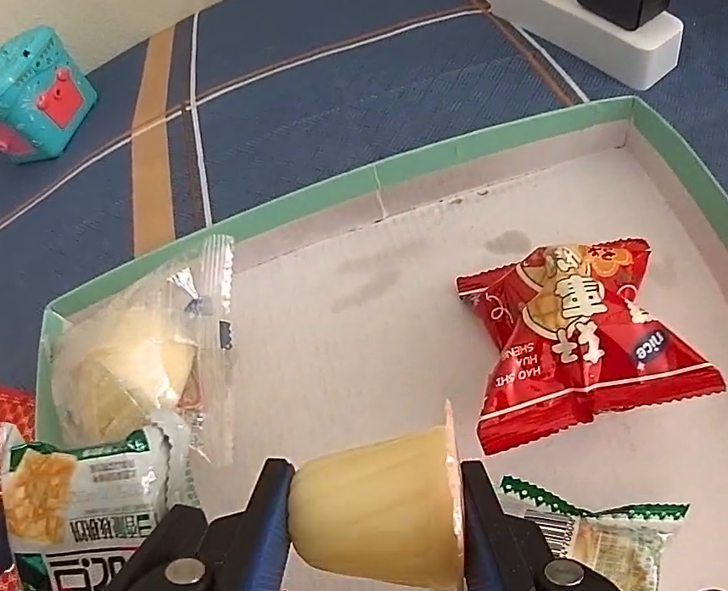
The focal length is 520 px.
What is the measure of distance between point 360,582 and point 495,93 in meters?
0.236

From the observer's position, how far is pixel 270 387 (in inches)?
7.96

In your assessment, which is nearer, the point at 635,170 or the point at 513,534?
the point at 513,534

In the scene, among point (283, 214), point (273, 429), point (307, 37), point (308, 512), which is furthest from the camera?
point (307, 37)

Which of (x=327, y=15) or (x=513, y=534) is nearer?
(x=513, y=534)

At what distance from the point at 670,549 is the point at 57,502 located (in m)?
0.193

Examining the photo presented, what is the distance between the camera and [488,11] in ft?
0.960

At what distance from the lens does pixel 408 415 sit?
0.602ft

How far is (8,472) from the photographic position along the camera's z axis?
125mm

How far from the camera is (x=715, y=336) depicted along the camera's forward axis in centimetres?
16.6

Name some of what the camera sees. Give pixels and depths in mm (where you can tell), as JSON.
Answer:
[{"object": "red candy-shaped packet", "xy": [579, 350], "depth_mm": 135}, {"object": "green-edged clear packet", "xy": [613, 545]}, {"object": "yellow jelly cup", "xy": [384, 515], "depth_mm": 97}, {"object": "box", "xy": [359, 181], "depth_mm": 211}]

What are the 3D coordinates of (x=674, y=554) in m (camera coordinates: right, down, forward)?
(0.104, 0.084, 0.135)

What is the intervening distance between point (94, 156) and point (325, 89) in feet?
0.538

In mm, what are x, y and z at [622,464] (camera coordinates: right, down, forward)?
(88, 56, 155)

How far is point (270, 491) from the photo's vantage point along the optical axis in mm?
102

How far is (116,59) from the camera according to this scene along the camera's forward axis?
15.61 inches

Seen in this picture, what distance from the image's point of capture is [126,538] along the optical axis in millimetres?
121

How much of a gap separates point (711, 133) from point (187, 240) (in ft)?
0.845
